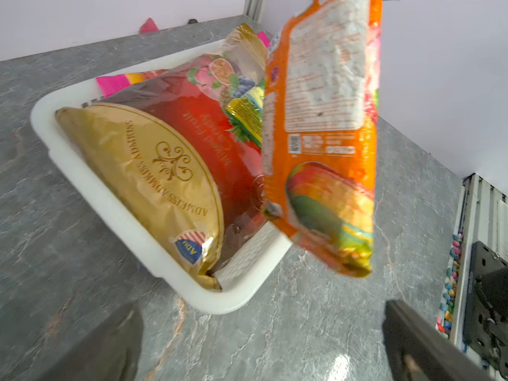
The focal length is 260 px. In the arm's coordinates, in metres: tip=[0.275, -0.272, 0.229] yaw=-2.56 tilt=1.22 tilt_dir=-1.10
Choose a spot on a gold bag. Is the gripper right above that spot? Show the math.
Gold bag: at (158, 179)
Going straight down, the gripper lands at: (197, 376)
Offset right in the picture ≈ -0.064 m
Offset up in the picture ≈ 0.116 m
Picture right, in the arm's axes = (cos(yaw), sin(yaw)) = (cos(-2.56), sin(-2.56)) = (-0.836, -0.549)
Picture up, in the arm's axes = (-sin(yaw), cos(yaw)) = (0.549, -0.836)
Move = offset right × picture right + offset up × picture up = -0.064 × (-0.836, -0.549) + 0.116 × (0.549, -0.836) = (0.117, -0.062) m
Goal = tip + move = (0.275, -0.272) + (0.117, -0.062) = (0.392, -0.334) m
Length of the move = √(0.117² + (-0.062)²) = 0.132 m
Lined up (within 0.02 m)? 0.132 ≥ 0.02, so no
